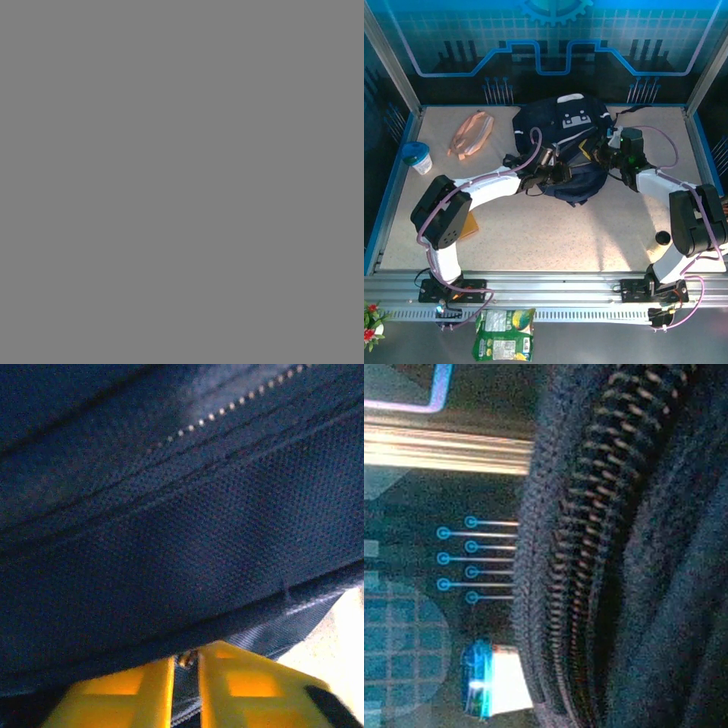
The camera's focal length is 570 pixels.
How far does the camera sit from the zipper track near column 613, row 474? 8.2 cm
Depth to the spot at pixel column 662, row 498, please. 7.5 cm
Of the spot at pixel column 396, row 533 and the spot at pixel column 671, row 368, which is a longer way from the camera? the spot at pixel column 396, row 533
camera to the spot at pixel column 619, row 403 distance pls 7.9 cm
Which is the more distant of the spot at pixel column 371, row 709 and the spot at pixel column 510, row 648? the spot at pixel column 371, row 709
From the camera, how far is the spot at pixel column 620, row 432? 8.0 cm
